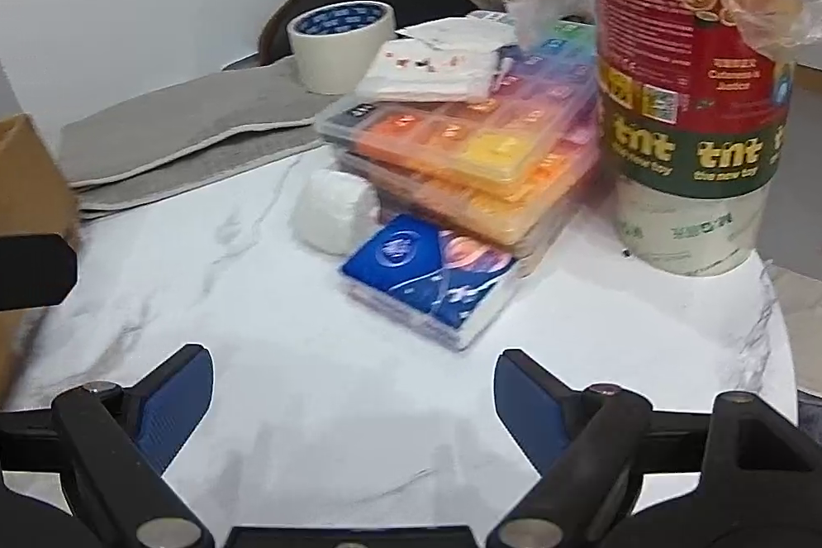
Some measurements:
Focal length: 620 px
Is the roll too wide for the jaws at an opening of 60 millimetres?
no
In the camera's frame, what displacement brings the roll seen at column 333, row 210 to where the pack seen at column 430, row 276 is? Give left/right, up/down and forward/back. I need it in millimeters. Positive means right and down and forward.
(46, 30, -37)
